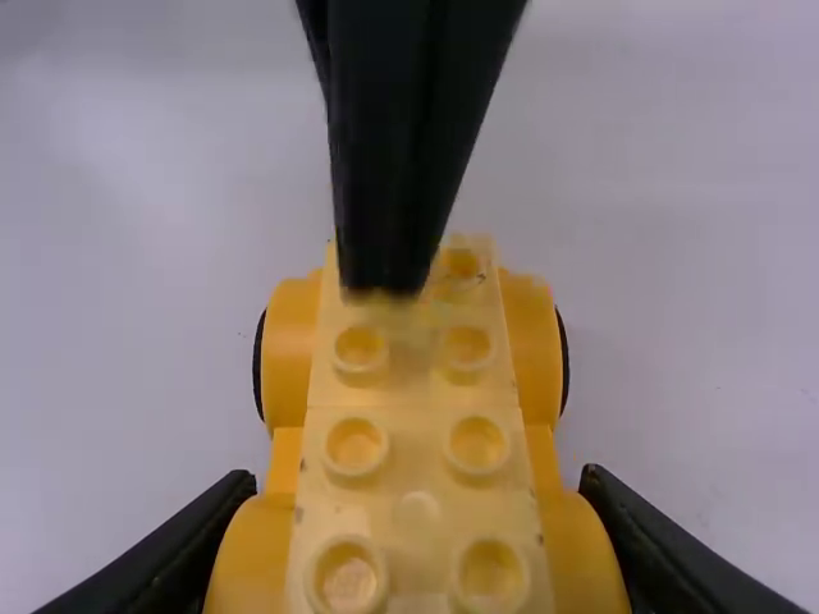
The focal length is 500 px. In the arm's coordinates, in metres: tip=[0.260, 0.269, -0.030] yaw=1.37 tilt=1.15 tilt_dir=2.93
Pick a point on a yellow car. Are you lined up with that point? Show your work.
Yellow car: at (416, 441)
Going straight down, the gripper lands at: (414, 496)
Error right in the picture ≈ 0.001 m
Error up in the picture ≈ -0.003 m
Picture right, in the arm's axes = (cos(yaw), sin(yaw)) = (cos(1.37), sin(1.37)) = (0.199, 0.980)
Picture up, in the arm's axes = (-sin(yaw), cos(yaw)) = (-0.980, 0.199)
Move = error right * picture right + error up * picture up = 0.001 * (0.199, 0.980) + (-0.003) * (-0.980, 0.199) = (0.003, 0.000) m
New position = tip + move = (0.260, 0.269) + (0.003, 0.000) = (0.263, 0.269) m
Length of the move = sqrt(0.003^2 + 0.000^2) = 0.003 m
Lined up (within 0.02 m)? 0.003 < 0.02, so yes
